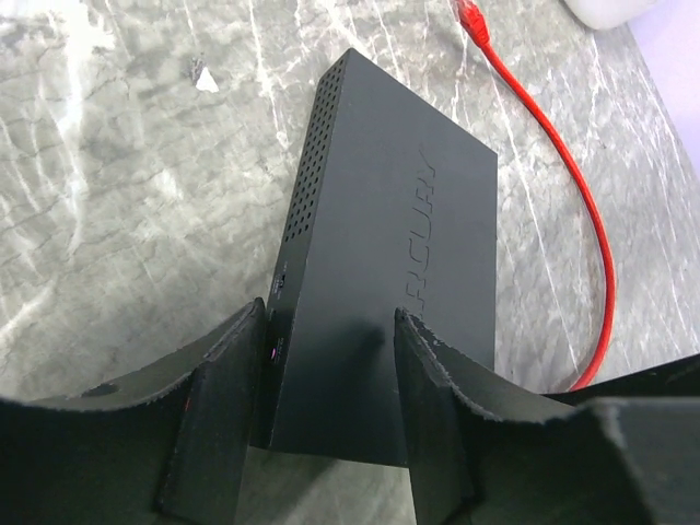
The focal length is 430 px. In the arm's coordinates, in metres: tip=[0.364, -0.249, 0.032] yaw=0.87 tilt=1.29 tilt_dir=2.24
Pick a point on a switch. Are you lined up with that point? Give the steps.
Switch: pixel (383, 273)
Going straight down, the gripper lands at: (331, 316)
Offset right in the picture ≈ 0.019 m
Offset up in the picture ≈ 0.018 m
Picture right, in the arm's axes = (cos(yaw), sin(yaw)) = (cos(0.87), sin(0.87)) = (0.645, 0.764)
Picture up, in the arm's axes = (-sin(yaw), cos(yaw)) = (-0.764, 0.645)
Move = offset right * picture right + offset up * picture up = 0.019 * (0.645, 0.764) + 0.018 * (-0.764, 0.645) = (-0.001, 0.026) m
New position = tip + move = (0.364, -0.249) + (-0.001, 0.026) = (0.363, -0.223) m
Distance to move = sqrt((-0.001)^2 + 0.026^2) = 0.026 m
Lined up (within 0.02 m)? 0.026 >= 0.02, so no
